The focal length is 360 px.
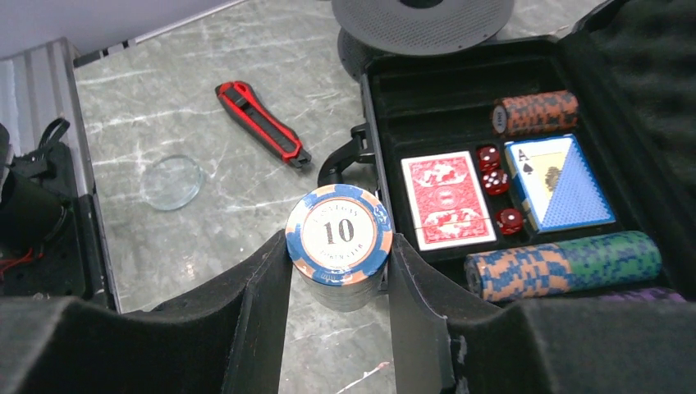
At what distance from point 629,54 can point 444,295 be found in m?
0.376

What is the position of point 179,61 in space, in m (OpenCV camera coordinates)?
(-0.230, -0.176, 0.464)

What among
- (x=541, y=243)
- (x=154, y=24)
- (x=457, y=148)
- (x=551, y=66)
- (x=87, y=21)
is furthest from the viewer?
(x=154, y=24)

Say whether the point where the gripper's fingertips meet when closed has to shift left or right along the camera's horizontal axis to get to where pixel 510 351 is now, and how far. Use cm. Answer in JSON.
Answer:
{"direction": "right", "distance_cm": 2.3}

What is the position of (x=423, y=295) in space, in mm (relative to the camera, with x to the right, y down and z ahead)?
(16, 23, 82)

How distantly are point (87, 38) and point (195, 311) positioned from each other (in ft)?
2.019

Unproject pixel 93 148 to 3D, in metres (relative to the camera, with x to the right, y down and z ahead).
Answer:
(-0.301, -0.054, 0.408)

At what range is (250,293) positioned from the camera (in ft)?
0.290

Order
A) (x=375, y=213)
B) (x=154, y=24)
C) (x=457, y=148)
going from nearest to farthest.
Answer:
1. (x=375, y=213)
2. (x=457, y=148)
3. (x=154, y=24)

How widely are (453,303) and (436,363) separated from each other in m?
0.018

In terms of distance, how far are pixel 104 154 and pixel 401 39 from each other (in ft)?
1.158

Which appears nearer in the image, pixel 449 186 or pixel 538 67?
pixel 449 186

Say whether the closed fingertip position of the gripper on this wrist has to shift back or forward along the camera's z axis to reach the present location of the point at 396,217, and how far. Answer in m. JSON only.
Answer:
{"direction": "forward", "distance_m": 0.162}

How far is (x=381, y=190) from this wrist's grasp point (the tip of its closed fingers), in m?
0.151

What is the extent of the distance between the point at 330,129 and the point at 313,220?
0.273m

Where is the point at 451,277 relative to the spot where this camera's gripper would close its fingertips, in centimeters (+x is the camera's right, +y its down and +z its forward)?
(8.7, 5.1, 14.9)

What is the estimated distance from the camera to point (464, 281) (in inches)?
11.68

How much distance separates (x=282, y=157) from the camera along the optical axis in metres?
0.370

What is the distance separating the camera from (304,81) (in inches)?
16.93

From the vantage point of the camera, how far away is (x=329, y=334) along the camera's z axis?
0.974 feet

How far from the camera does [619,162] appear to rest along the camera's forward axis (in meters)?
0.303

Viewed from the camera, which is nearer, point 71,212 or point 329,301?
point 329,301

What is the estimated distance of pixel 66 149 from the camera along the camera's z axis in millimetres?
398

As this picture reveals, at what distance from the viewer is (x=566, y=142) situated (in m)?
0.332

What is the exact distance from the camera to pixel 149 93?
441 millimetres

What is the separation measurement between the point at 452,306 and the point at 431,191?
25.1 cm

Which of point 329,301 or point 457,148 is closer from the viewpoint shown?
point 329,301
